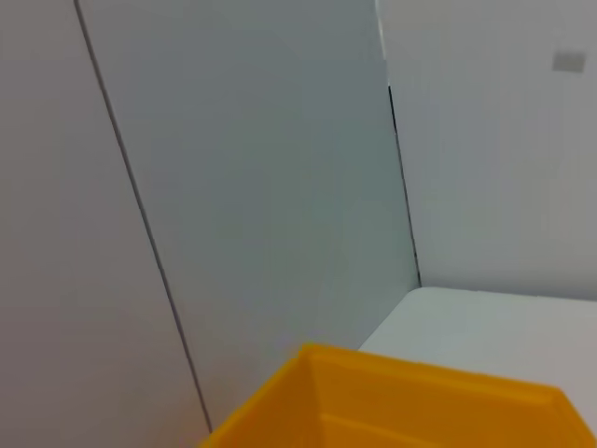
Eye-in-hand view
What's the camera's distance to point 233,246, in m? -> Roughly 0.479 meters from the viewpoint.
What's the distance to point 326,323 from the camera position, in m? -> Close to 0.598 meters.
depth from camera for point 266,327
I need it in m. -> Maybe 0.514 meters.
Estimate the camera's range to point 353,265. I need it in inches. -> About 25.3 inches from the camera.
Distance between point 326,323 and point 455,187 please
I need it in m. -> Close to 0.252 meters.
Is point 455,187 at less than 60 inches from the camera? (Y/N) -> Y.
